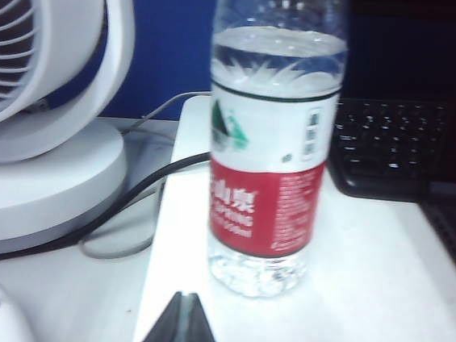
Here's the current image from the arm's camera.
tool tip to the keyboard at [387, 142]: 309 mm
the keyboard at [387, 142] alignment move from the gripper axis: 165 mm to the right, then 85 mm down
